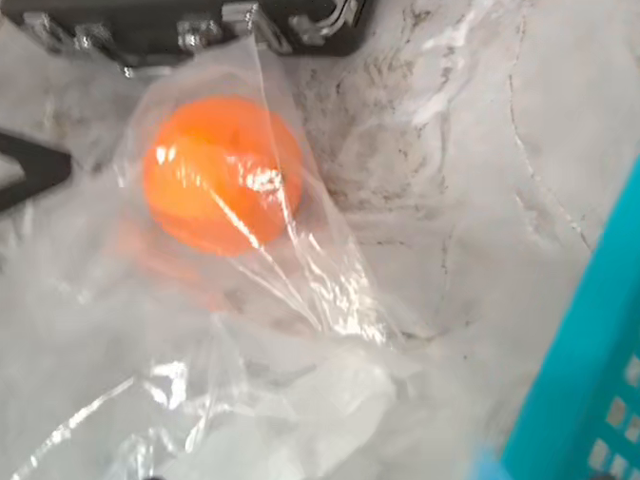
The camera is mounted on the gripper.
The physical width of the orange at (223, 163) comes out to 7.8 centimeters.
From the look of it, the orange at (223, 163) is 30.8 centimeters from the camera.
